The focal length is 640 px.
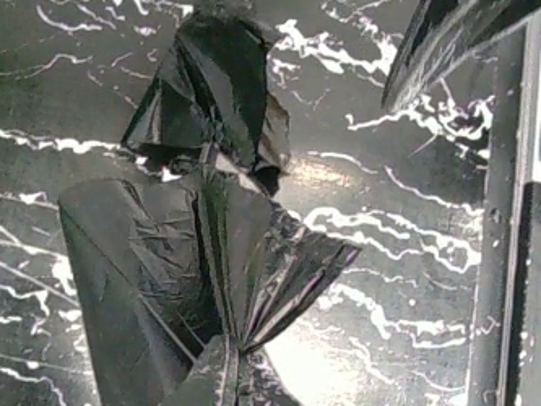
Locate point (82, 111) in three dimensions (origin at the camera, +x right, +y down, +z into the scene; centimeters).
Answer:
(-11.6, -5.6, 39.4)

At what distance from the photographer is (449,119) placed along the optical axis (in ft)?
1.64

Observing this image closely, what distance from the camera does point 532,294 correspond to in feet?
1.59

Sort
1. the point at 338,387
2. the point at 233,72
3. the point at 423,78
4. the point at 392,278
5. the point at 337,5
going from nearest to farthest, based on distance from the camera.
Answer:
the point at 423,78 → the point at 233,72 → the point at 338,387 → the point at 392,278 → the point at 337,5

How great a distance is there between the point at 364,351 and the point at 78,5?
29.2 cm

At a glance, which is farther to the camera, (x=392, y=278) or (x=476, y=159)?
(x=476, y=159)

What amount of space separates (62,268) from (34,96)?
107mm

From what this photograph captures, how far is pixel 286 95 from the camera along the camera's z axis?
17.77 inches

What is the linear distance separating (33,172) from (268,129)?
0.15m

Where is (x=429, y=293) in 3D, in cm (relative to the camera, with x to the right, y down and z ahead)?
(11.4, 6.5, 45.4)

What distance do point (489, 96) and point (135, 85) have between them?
0.28 m

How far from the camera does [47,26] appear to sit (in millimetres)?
401

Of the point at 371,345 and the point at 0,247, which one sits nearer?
the point at 0,247

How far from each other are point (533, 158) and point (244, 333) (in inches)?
17.55

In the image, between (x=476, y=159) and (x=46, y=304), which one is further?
(x=476, y=159)

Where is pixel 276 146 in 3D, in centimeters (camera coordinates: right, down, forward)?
(0.3, -2.9, 33.6)

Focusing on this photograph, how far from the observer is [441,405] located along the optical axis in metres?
0.43

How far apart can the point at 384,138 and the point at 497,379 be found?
198mm

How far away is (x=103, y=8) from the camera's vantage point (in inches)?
16.42

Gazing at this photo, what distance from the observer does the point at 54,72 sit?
394 millimetres

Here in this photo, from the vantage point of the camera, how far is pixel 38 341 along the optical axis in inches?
13.73

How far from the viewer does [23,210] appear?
36.5 centimetres

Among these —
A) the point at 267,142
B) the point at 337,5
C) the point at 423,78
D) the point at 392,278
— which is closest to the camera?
the point at 423,78
